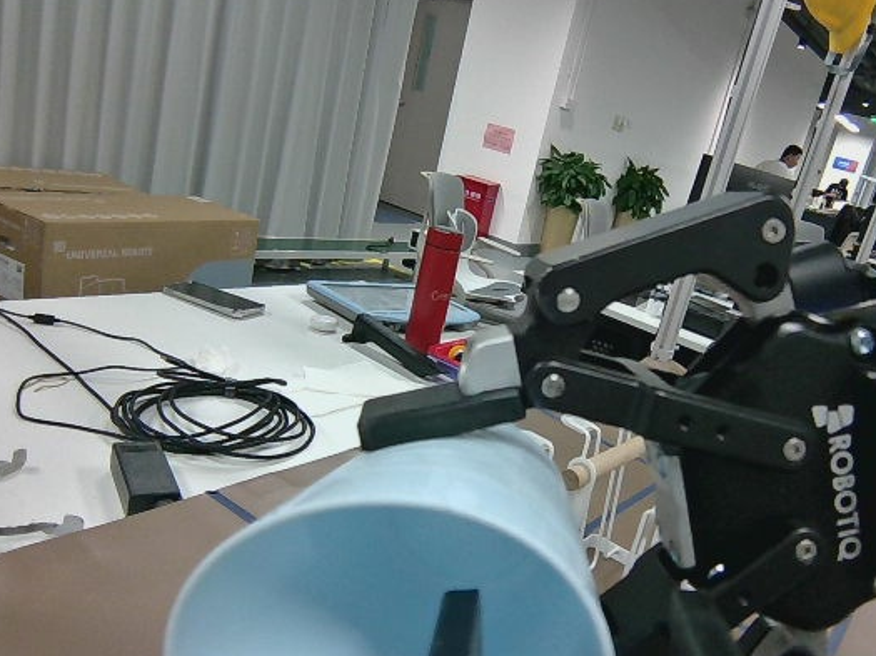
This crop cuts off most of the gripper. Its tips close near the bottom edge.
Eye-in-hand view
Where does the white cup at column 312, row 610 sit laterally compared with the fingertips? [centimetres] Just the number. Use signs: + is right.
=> -5.9
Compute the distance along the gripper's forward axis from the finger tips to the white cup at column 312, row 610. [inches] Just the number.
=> 0.3
